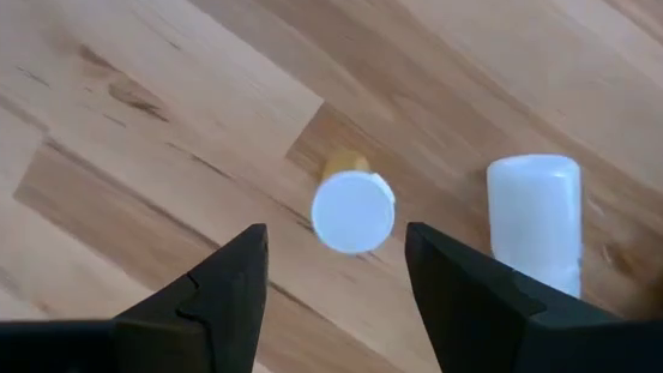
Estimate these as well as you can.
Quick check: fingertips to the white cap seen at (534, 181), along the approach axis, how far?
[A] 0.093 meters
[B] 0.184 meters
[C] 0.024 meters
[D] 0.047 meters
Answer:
D
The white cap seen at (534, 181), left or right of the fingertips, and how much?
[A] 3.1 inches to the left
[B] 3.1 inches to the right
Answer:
B
